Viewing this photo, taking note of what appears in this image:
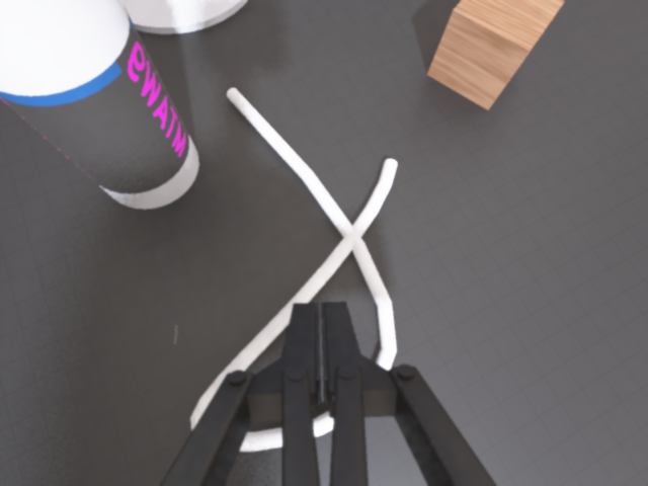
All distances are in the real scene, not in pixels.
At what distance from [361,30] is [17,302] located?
216mm

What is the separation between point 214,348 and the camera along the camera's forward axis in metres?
0.149

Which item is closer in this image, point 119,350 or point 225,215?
point 119,350

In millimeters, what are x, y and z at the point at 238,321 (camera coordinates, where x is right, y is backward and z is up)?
(-36, -153, -33)

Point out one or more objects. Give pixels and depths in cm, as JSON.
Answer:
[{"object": "bottle", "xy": [95, 96], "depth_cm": 10.6}, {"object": "block", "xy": [489, 45], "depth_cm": 16.7}]

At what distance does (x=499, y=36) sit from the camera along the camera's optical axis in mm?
161

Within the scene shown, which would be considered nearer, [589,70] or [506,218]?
[506,218]

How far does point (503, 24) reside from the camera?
0.163m

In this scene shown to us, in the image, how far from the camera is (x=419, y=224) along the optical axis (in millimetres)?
171

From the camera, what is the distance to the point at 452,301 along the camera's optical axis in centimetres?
15.9

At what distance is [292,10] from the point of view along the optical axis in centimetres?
21.2

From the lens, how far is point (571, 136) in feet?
0.627

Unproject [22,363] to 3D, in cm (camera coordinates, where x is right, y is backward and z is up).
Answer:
(-11.9, -14.4, -4.8)

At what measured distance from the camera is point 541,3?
16.8cm

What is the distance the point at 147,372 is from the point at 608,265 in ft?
0.676

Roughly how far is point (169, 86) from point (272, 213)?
0.091 meters

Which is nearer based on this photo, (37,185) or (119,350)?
(119,350)

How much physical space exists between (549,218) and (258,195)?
0.139m
